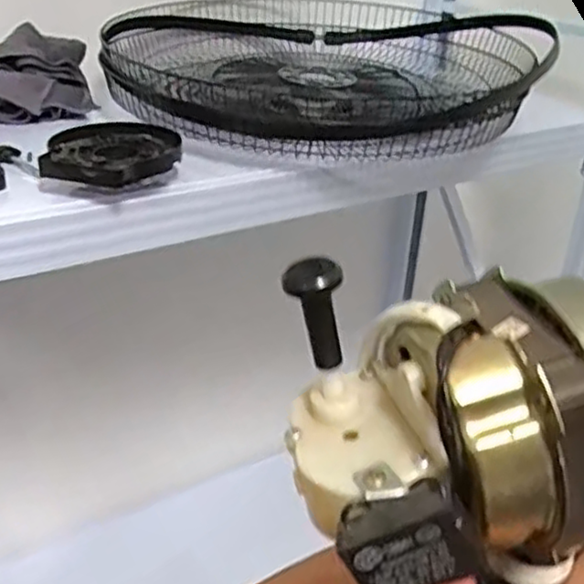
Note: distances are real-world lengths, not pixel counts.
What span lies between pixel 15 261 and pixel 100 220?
7.5 centimetres

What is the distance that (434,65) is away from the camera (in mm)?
1049

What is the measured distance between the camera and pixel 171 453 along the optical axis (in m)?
1.401

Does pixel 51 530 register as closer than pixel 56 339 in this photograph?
No

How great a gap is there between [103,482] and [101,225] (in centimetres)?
88.6

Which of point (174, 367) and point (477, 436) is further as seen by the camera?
point (174, 367)

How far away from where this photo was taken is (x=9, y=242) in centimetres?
56.5

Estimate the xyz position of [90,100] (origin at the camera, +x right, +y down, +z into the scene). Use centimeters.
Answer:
(-24.8, -23.6, 86.2)

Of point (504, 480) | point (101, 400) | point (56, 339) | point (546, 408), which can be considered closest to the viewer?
point (546, 408)

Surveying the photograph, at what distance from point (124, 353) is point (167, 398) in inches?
5.71

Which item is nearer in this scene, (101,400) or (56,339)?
(56,339)

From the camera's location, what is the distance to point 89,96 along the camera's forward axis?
33.96 inches

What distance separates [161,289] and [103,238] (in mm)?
612

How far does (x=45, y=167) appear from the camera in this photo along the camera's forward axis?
0.587m

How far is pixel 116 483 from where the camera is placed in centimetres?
136.8

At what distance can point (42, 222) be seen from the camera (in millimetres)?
574

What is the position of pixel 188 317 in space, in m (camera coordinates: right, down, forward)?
(-0.187, 0.046, 1.280)

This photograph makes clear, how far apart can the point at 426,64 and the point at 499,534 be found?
94.3 cm

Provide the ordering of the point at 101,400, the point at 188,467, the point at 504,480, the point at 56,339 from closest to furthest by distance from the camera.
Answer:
the point at 504,480
the point at 56,339
the point at 101,400
the point at 188,467

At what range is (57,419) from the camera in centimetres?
126.0

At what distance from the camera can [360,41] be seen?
1.069 m

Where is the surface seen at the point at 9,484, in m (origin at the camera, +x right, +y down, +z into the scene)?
(-0.502, 0.342, 1.261)

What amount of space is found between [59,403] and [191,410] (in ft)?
0.847
